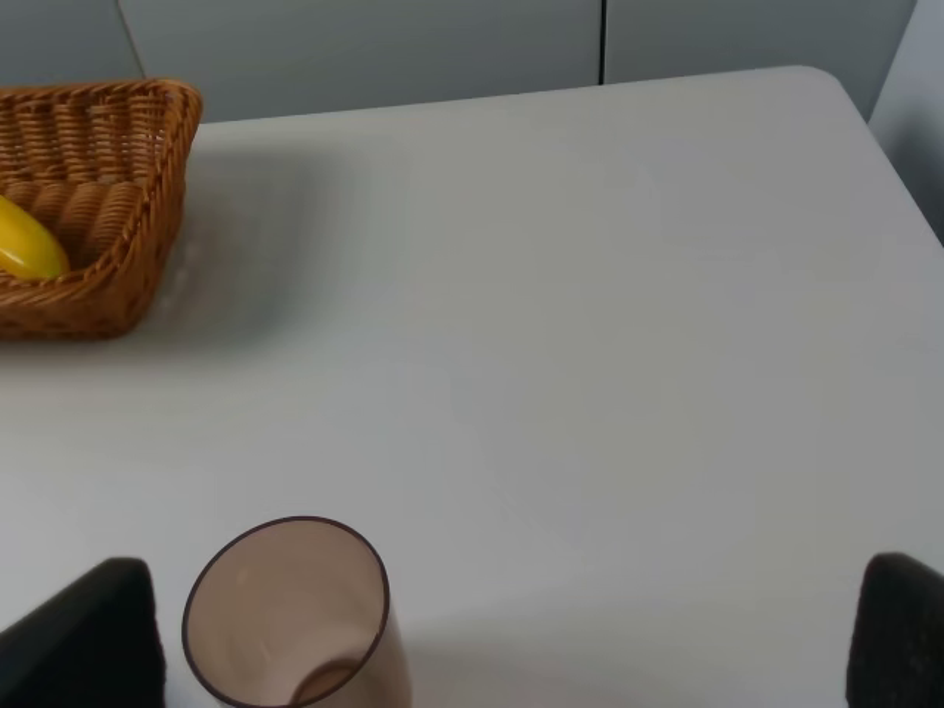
The brown cup at pixel <289, 626> - right of the hand or not?
A. Yes
B. No
B
How far should I advance the hand so its fingertips are level with the brown cup at pixel <289, 626>?
A. 124 millimetres
B. 187 millimetres
C. 283 millimetres
D. 427 millimetres
B
